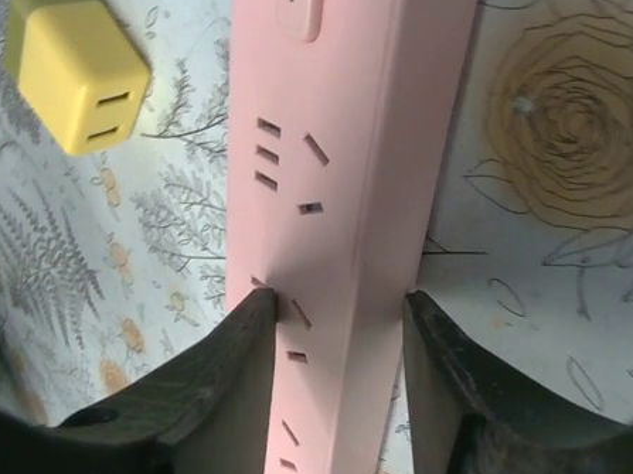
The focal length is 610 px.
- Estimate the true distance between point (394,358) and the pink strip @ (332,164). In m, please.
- The vector from point (394,358) to the pink strip @ (332,164) has a length of 0.060 m.
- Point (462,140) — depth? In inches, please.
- The range from the camera to point (462,140) is 5.2 in.
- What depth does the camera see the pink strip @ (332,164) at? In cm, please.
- Relative to the camera, the pink strip @ (332,164) sits at a depth of 12.0 cm.
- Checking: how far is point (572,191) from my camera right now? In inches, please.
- Point (572,191) lies at roughly 4.6 in from the camera.
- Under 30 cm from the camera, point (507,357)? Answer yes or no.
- Yes.
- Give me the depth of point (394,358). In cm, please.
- Relative to the camera, point (394,358) sits at a depth of 15.6 cm.
